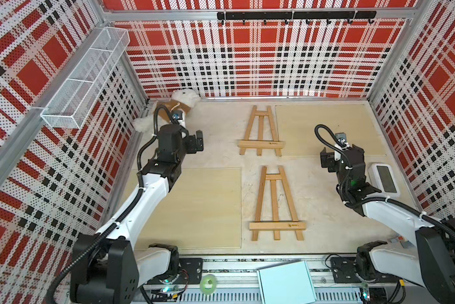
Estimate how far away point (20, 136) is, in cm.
56.6
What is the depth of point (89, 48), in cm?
79.9
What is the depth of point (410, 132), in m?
0.986
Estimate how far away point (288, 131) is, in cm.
110.1
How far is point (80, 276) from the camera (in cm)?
40.3
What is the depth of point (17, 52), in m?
0.593
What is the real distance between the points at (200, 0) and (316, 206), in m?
0.879
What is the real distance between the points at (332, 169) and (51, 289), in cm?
74.6
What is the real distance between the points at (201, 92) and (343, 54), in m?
0.720
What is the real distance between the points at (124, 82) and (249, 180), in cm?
72.3
